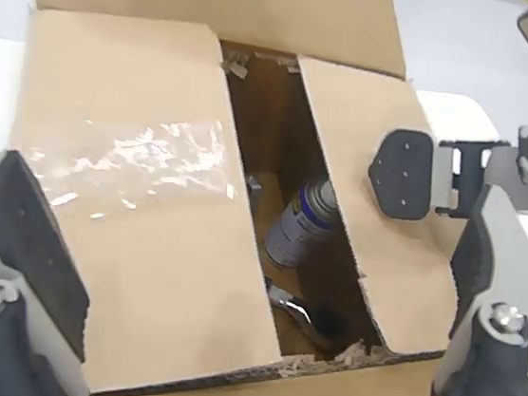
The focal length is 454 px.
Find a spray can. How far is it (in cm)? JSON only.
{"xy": [303, 221], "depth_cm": 36.9}
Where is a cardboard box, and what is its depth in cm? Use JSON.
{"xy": [128, 121], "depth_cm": 26.1}
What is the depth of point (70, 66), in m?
0.268
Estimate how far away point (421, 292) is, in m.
0.260
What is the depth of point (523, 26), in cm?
27.0
